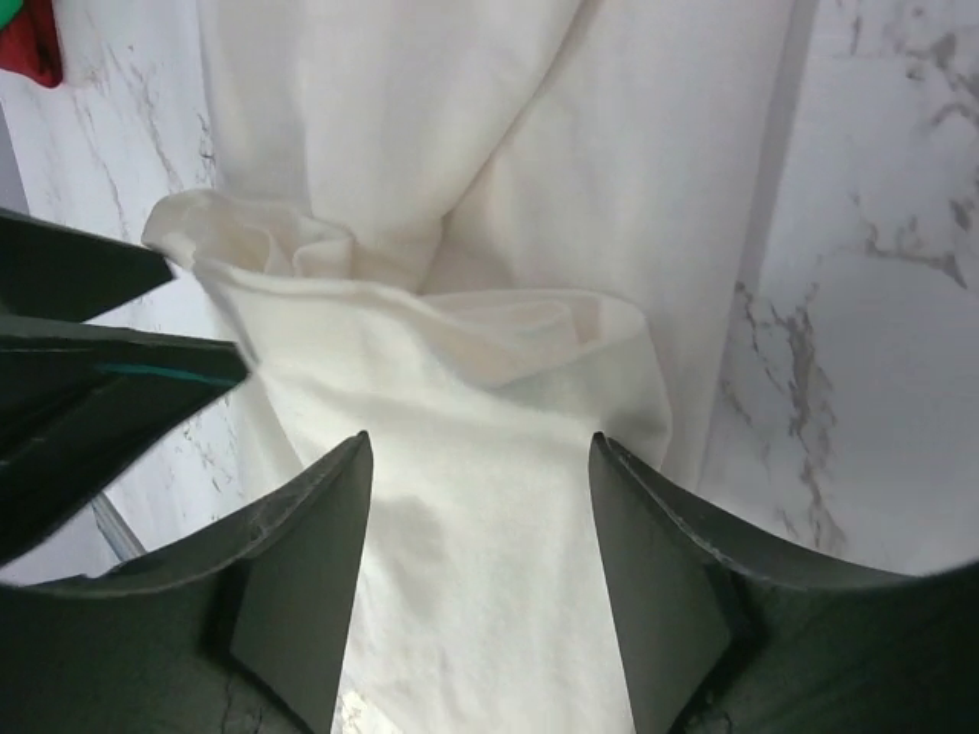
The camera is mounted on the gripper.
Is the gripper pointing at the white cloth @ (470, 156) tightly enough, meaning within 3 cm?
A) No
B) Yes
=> A
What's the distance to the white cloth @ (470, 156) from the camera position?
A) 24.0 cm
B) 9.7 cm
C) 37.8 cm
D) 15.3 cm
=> D
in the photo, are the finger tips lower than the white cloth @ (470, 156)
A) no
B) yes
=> B
